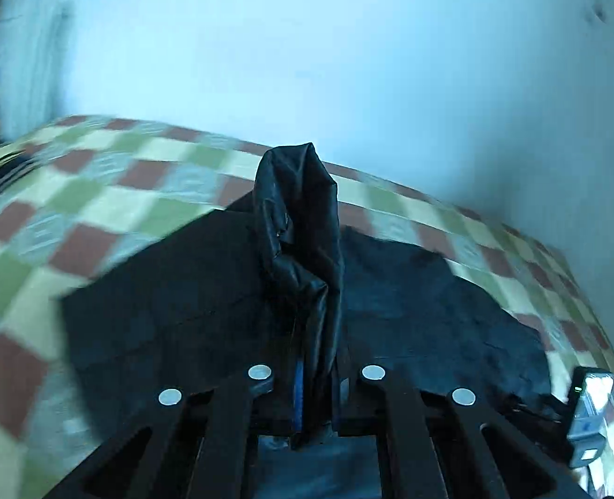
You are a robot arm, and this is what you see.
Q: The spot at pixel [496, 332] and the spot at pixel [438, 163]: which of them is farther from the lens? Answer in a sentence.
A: My answer is the spot at pixel [438, 163].
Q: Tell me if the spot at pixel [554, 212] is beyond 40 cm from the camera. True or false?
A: True.
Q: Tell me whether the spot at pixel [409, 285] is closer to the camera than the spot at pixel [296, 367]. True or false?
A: False.
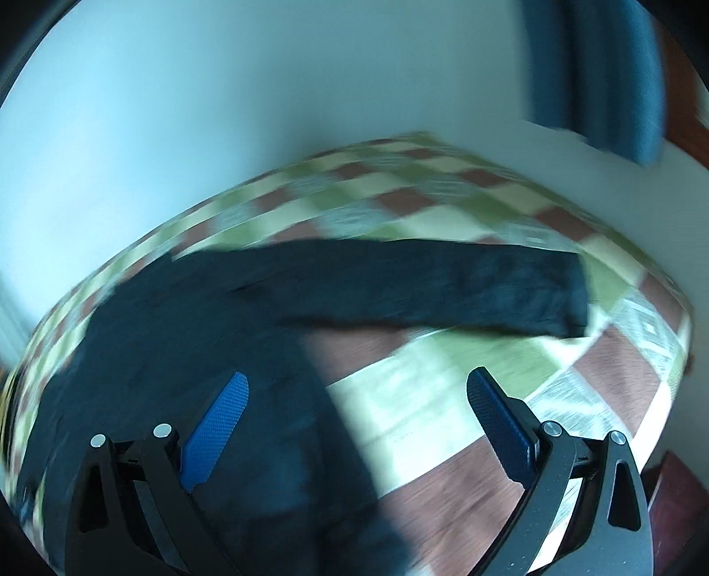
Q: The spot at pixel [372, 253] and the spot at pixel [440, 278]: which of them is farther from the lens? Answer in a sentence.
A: My answer is the spot at pixel [372, 253].
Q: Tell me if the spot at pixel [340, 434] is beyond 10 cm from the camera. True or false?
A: True.
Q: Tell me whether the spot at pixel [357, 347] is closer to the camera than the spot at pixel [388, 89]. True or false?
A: True.
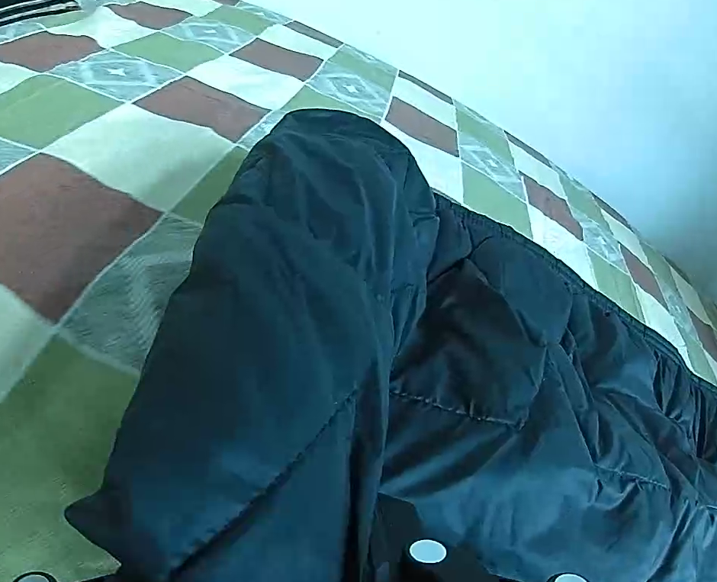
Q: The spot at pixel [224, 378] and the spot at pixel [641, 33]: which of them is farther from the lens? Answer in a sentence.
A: My answer is the spot at pixel [641, 33].
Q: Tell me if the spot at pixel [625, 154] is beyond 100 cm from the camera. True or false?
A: False.
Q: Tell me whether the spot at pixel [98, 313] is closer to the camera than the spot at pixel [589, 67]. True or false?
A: True.
